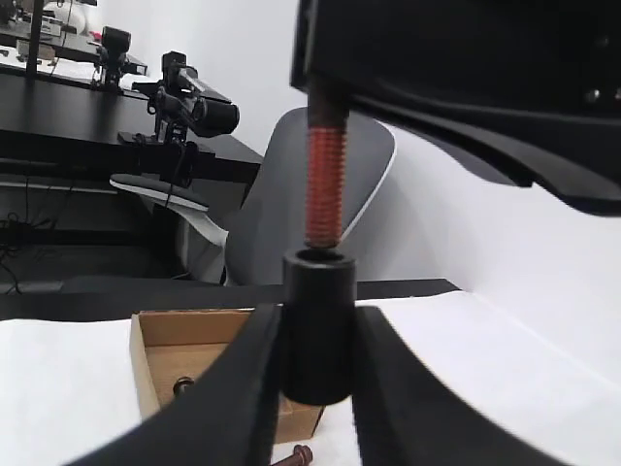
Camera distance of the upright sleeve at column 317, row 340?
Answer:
110 millimetres.
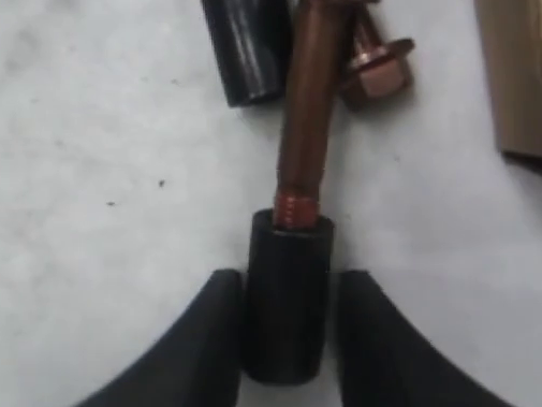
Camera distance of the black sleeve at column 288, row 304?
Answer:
106 millimetres.
